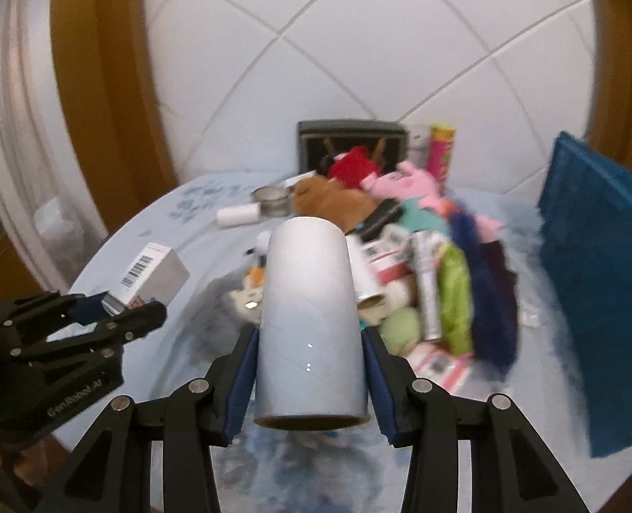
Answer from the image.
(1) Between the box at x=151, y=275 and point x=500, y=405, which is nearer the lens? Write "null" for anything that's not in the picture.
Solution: Point x=500, y=405
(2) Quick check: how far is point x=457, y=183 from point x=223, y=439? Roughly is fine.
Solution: Roughly 91 cm
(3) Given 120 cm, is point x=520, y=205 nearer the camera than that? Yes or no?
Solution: Yes
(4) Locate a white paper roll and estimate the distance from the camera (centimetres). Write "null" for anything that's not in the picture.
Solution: x=310, y=317, 10 cm
